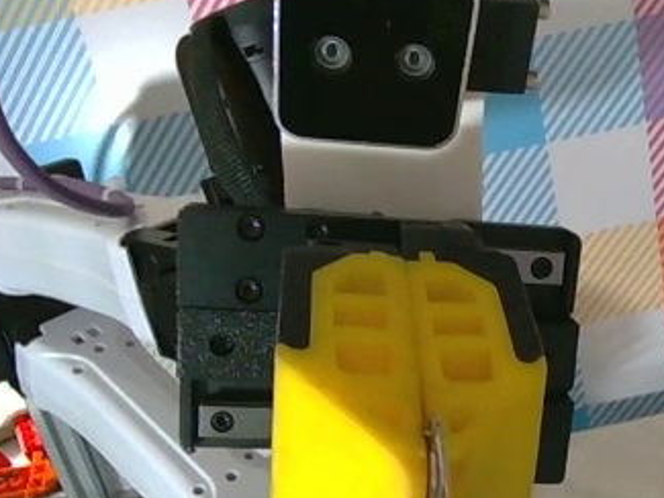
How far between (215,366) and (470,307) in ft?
0.241

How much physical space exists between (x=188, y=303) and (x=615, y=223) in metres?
0.567

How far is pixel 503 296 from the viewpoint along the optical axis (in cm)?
16.3

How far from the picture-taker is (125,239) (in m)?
0.375

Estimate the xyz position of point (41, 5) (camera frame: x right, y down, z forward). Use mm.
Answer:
(-221, -188, 666)

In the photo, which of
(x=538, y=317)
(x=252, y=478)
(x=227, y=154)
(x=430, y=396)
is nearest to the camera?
(x=430, y=396)

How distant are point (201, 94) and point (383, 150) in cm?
10.5

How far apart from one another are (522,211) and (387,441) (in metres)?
0.586

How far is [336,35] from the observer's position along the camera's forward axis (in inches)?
6.91

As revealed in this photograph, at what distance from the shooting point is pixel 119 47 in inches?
26.50

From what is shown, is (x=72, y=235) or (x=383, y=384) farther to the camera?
(x=72, y=235)

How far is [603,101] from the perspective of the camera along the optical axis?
2.146 ft

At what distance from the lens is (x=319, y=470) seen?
0.137 m

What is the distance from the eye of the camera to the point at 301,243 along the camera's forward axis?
19.4cm

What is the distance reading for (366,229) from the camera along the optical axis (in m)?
0.194

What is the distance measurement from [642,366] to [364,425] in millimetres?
671

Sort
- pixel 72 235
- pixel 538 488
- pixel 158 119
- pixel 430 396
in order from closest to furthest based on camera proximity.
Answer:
1. pixel 430 396
2. pixel 72 235
3. pixel 538 488
4. pixel 158 119

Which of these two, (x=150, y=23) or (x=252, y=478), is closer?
(x=252, y=478)

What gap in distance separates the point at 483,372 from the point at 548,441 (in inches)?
2.49

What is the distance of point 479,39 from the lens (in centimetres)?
17.8

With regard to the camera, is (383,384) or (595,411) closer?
(383,384)

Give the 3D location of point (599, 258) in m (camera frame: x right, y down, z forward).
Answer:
(0.240, 0.008, 0.697)

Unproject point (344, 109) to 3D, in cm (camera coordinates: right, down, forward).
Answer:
(0.3, -3.1, 18.4)
